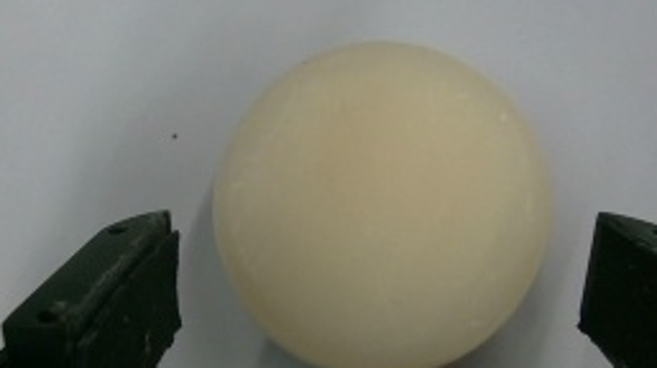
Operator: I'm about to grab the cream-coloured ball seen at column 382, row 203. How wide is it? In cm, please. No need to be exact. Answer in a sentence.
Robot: In reality, the cream-coloured ball seen at column 382, row 203 is 6 centimeters wide.
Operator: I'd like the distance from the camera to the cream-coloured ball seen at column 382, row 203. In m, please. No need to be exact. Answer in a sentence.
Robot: The distance from the camera to the cream-coloured ball seen at column 382, row 203 is 0.10 meters.
